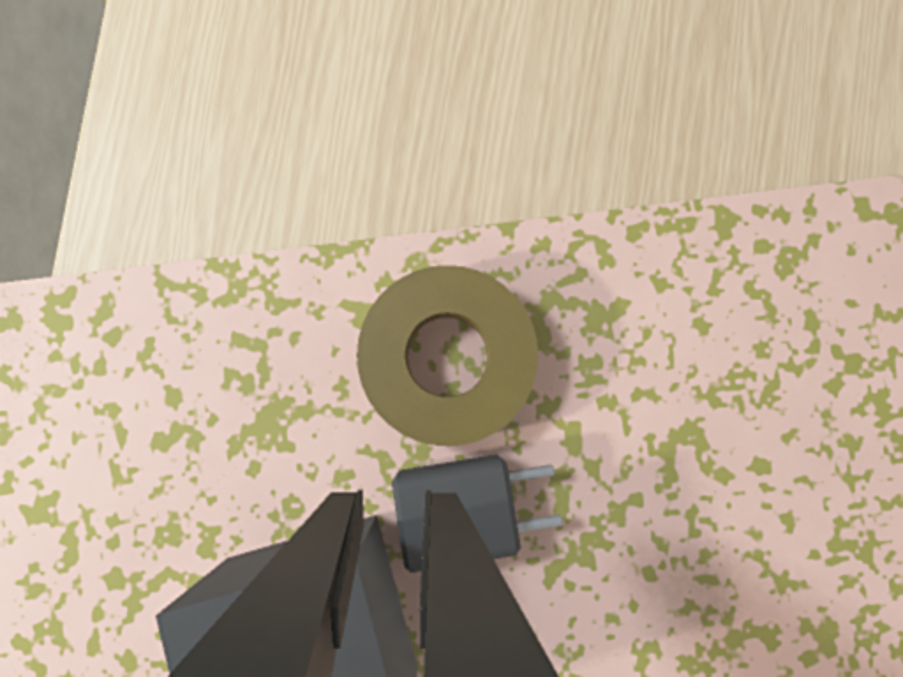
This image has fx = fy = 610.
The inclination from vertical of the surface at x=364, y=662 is 90 deg.
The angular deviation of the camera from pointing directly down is 4 deg.
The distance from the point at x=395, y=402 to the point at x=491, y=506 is 51 mm.
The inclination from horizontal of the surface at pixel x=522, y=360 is 0 deg.
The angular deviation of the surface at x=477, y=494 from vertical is 90 deg.
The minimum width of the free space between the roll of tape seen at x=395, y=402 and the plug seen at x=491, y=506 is 7 mm.
